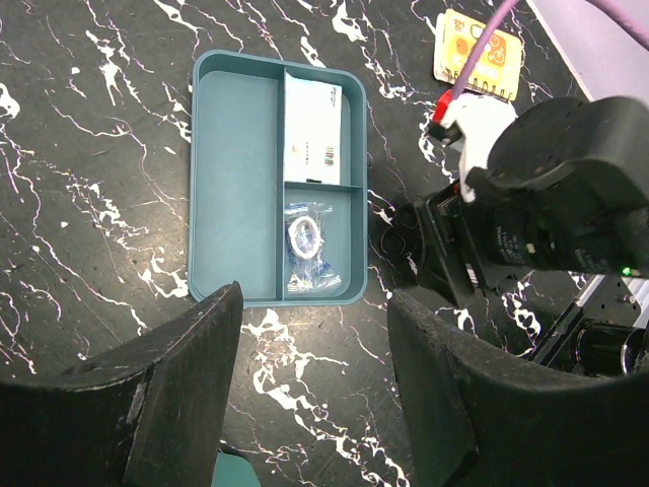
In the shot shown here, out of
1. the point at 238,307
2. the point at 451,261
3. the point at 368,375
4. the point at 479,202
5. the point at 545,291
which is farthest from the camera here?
the point at 545,291

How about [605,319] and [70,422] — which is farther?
[605,319]

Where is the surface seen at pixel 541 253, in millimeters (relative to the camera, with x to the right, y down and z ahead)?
(151, 5, 267)

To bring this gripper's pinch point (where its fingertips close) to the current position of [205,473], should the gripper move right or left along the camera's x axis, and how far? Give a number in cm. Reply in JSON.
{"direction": "left", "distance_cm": 2.8}

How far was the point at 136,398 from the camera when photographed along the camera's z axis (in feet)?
0.217

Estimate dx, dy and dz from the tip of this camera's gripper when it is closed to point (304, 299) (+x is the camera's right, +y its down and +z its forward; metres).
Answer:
(-0.009, 0.029, 0.207)

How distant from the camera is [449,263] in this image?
324mm

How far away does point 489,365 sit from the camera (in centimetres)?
7.6

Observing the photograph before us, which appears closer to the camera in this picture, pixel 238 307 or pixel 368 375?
pixel 238 307

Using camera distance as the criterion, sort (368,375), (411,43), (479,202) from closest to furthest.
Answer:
(479,202), (368,375), (411,43)

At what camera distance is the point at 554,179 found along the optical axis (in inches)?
7.61

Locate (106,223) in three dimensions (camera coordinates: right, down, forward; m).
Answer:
(-0.171, -0.018, 0.321)

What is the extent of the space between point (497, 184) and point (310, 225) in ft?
0.596

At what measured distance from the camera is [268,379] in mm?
356

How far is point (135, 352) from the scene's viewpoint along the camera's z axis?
0.278 feet

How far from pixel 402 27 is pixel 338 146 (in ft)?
0.529

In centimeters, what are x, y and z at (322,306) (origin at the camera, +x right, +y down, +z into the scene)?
(0.5, 5.7, 37.7)

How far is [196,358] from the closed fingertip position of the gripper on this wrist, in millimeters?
60

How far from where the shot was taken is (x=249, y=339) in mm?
353

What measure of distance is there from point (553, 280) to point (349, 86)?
13.04 inches

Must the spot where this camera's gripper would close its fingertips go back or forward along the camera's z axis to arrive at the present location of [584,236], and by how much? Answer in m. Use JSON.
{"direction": "forward", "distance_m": 0.084}

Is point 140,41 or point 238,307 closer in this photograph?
point 238,307

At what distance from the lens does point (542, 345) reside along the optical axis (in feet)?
1.504

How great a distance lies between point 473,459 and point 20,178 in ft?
1.178

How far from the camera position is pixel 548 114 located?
0.208m

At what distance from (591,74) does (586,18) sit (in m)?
0.067

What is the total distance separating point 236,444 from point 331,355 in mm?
113
